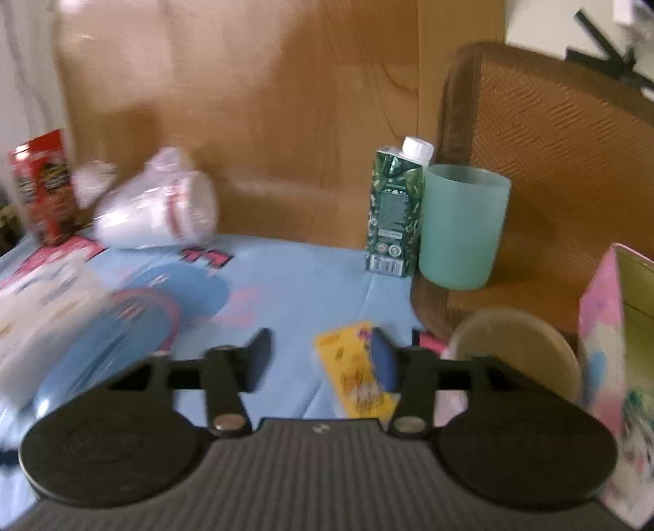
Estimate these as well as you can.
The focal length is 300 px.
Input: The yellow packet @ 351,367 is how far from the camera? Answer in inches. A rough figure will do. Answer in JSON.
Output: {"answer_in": 7}
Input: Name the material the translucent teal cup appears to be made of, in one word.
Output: Plastic
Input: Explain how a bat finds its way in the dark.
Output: Most bats make high-pitched calls and listen for the echoes bouncing off objects.
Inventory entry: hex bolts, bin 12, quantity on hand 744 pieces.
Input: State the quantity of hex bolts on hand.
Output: 744 pieces
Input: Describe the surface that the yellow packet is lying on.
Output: A light blue covering with printed designs.
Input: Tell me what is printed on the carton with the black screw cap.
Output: Its cap is white, not black; it has a green leafy pattern.
